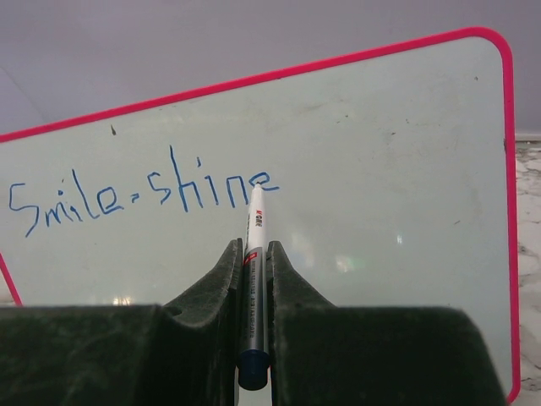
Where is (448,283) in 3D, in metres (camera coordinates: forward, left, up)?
(0.227, -0.121, -0.054)

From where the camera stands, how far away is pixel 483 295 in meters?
0.226

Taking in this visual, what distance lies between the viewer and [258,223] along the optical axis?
154mm

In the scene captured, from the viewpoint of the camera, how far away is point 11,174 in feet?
0.836

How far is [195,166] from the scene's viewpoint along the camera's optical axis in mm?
231

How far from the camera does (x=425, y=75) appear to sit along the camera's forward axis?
200 mm

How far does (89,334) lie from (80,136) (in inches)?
9.76

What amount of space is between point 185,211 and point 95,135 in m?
0.084

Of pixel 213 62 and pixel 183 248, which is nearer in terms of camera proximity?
pixel 183 248

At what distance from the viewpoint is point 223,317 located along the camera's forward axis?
72 mm

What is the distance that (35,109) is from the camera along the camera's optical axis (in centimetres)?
77.5

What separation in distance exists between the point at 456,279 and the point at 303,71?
0.568ft

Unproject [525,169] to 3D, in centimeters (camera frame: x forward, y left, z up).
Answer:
(44.8, -34.5, 5.0)

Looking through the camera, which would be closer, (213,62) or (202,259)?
(202,259)

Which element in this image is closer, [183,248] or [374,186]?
[374,186]

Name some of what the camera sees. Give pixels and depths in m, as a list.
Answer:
- thin white-and-silver marker pen (254, 222): 0.156 m

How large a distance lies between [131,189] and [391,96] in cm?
19.0

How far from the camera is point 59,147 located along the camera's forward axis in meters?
0.244
